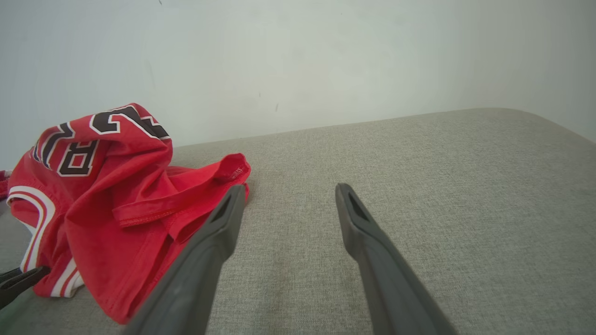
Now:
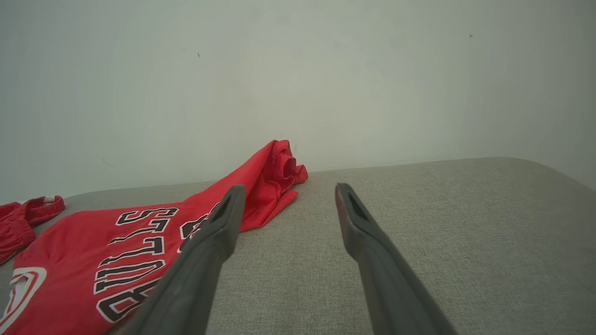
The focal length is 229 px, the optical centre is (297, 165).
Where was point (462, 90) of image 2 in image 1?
[452, 36]
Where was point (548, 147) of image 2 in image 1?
[536, 99]
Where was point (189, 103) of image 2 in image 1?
[155, 60]
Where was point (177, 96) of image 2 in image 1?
[140, 52]
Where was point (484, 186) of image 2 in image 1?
[472, 134]
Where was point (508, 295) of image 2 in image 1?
[499, 238]
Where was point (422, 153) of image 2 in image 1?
[409, 108]
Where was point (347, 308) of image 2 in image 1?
[328, 259]
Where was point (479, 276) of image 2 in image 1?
[468, 220]
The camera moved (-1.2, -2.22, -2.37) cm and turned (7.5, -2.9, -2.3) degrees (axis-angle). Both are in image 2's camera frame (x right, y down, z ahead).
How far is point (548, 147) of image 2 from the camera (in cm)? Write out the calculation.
In image 1: (536, 99)
Lens distortion: too large to triangulate
Depth by eye ~ 48.2 cm
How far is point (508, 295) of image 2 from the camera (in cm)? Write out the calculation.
In image 1: (499, 238)
Lens distortion: too large to triangulate
Depth by eye ~ 16.9 cm
